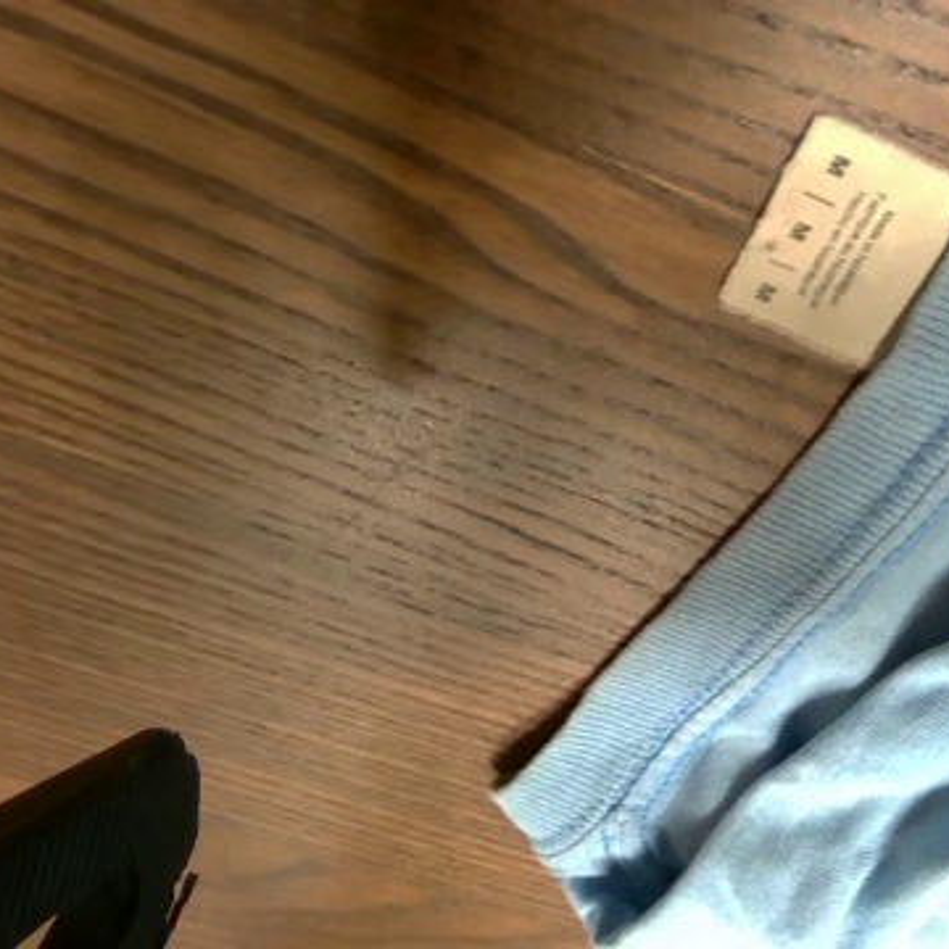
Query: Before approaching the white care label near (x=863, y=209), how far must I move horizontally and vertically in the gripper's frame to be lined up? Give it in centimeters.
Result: right 3.3cm, up 5.5cm
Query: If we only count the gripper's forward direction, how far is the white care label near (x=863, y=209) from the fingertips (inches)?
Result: 1.5in
